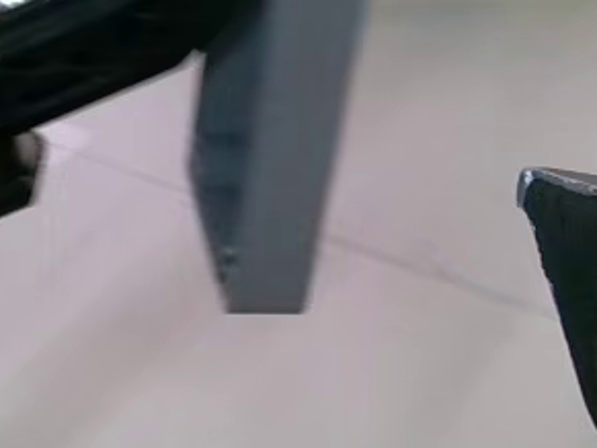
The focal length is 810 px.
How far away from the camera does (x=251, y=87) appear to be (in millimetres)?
169

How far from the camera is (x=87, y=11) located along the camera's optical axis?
176 mm

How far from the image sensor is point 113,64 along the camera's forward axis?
185mm

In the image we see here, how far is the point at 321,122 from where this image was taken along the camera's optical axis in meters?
0.164

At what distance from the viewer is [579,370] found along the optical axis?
0.312ft

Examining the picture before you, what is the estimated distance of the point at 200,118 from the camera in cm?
20.6

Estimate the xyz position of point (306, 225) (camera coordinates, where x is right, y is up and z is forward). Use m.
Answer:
(0.001, 0.000, 0.171)

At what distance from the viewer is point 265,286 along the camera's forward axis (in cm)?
17.4

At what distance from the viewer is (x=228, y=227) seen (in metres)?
0.176

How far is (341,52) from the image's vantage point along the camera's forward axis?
0.161 m
